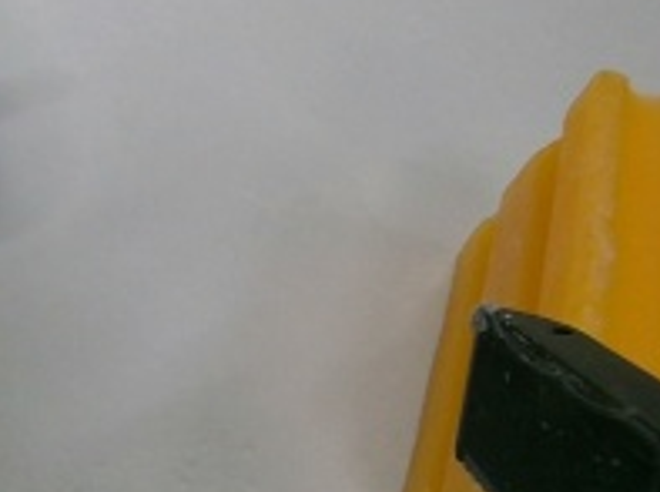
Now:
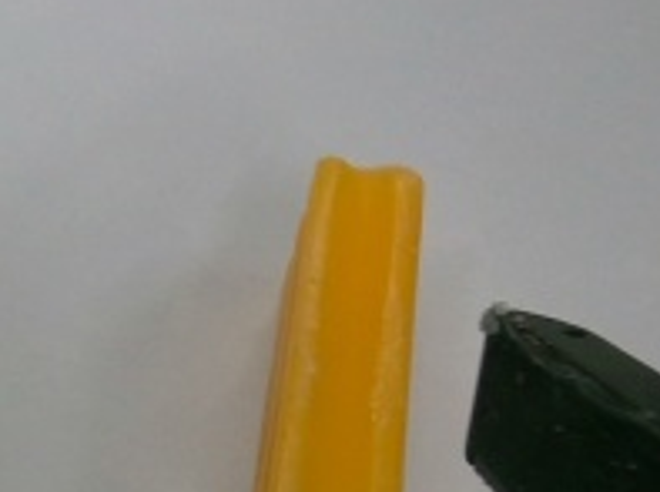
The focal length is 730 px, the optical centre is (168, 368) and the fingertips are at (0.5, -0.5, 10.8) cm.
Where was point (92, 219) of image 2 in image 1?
[257, 145]
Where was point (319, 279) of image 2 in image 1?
[608, 193]
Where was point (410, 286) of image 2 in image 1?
out of view
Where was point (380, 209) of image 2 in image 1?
out of view
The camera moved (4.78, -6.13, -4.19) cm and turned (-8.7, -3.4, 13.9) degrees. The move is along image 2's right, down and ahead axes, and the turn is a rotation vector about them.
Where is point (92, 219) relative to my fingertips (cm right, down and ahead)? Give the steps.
Match in image 1: (257, 145)
Lens distortion: small
Without the rotation = (257, 145) rotated by (8.7, 3.4, -13.9) degrees = (234, -6)
Parallax in y = -6 − 219 = -225 px
Pixels from centre = -6 − 368 = -374 px
Depth = (focal length × move down − pixels from centre × move ahead) / parallax = (730 × (-6.13) − (-374) × (-4.19)) / (-225) = (-4474.9 − 1567.06) / (-225) = -6041.96 / (-225) = 26.9 cm
Right of the camera = (x − centre x) × depth / focal length = (92 − 168) × 26.9 / 730 = -2.8 cm
Down from the camera = (y − centre y) × depth / focal length = (219 − 368) × 26.9 / 730 = -5.5 cm
From the fingertips = (right, down, depth) − fingertips = (-2.8, -5.5, 26.9) − (0.5, -0.5, 10.8) = (-3.3, -5.0, 16.1) cm
Between the fingers? no
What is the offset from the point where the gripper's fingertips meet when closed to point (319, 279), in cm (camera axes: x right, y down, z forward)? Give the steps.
Match in image 1: (608, 193)
Lens distortion: small
Without the rotation = (608, 193) rotated by (8.7, 3.4, -13.9) degrees = (624, -57)
Parallax in y = -57 − 279 = -336 px
Pixels from centre = -57 − 368 = -425 px
Depth = (focal length × move down − pixels from centre × move ahead) / parallax = (730 × (-6.13) − (-425) × (-4.19)) / (-336) = (-4474.9 − 1780.75) / (-336) = -6255.65 / (-336) = 18.6 cm
Right of the camera = (x − centre x) × depth / focal length = (319 − 168) × 18.6 / 730 = 3.8 cm
Down from the camera = (y − centre y) × depth / focal length = (279 − 368) × 18.6 / 730 = -2.3 cm
From the fingertips = (right, down, depth) − fingertips = (3.8, -2.3, 18.6) − (0.5, -0.5, 10.8) = (3.3, -1.8, 7.8) cm
Between the fingers? no
